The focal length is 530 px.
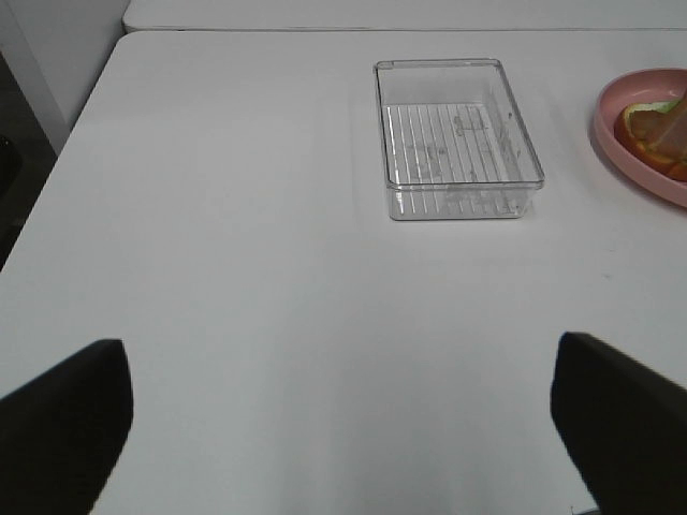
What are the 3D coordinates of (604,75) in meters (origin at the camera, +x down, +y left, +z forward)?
(-0.186, -0.310, 0.629)

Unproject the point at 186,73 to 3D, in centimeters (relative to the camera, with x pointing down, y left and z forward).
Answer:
(-19.0, 18.4, 63.2)

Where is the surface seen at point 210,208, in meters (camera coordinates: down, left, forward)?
(-0.023, 0.121, 0.490)

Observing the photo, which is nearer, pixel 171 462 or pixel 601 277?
pixel 171 462

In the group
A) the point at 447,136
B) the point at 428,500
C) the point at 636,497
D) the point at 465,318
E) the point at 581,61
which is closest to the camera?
the point at 636,497

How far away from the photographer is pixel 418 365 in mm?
389

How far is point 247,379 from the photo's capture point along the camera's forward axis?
1.253 ft

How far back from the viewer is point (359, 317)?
415 millimetres

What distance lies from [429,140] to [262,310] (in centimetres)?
26.1

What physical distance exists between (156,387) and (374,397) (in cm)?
15.4

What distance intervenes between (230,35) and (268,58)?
75 mm

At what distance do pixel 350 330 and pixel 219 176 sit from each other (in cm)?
21.4

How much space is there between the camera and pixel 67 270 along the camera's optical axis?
444 millimetres

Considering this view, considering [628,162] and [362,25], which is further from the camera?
[362,25]

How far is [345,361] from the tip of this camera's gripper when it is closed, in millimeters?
277

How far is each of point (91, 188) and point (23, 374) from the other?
0.626 ft

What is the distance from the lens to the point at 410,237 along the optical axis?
0.47m

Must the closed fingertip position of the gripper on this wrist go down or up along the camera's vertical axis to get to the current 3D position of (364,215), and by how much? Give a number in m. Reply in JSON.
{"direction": "up", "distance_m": 0.049}

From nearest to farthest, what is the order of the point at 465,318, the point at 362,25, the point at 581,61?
the point at 465,318 → the point at 581,61 → the point at 362,25

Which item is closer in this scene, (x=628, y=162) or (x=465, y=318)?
(x=465, y=318)

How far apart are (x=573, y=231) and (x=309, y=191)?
0.24 m

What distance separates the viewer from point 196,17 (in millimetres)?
712

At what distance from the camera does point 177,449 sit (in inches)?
13.79

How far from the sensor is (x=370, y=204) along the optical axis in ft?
1.62

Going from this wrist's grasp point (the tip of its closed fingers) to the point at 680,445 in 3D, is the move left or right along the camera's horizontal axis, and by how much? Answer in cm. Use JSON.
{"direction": "right", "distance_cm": 5.2}

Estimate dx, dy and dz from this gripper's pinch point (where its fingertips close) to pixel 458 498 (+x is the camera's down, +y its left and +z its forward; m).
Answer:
(0.132, -0.073, 0.210)

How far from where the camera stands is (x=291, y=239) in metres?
0.47
